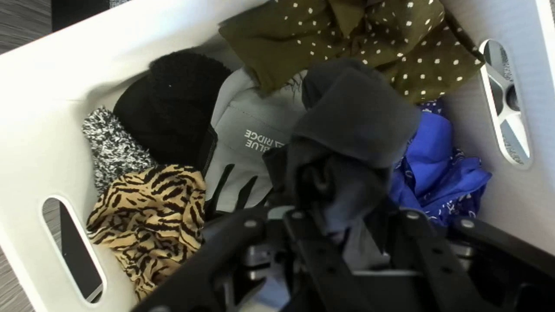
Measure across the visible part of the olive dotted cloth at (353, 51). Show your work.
Physical size ~ 19.3 cm
Opposite edges: (235, 51), (478, 51)
Size in pixels = 478 - 235 = 243 px
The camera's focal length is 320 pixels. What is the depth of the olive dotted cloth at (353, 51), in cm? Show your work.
Distance from the camera = focal length * physical size / size in pixels = 320 * 19.3 / 243 = 25.4 cm
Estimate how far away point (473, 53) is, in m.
0.238
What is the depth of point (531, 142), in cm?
22.0
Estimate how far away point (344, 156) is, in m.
0.140
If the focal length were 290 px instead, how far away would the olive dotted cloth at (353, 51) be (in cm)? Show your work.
Distance from the camera = focal length * physical size / size in pixels = 290 * 19.3 / 243 = 23.0 cm
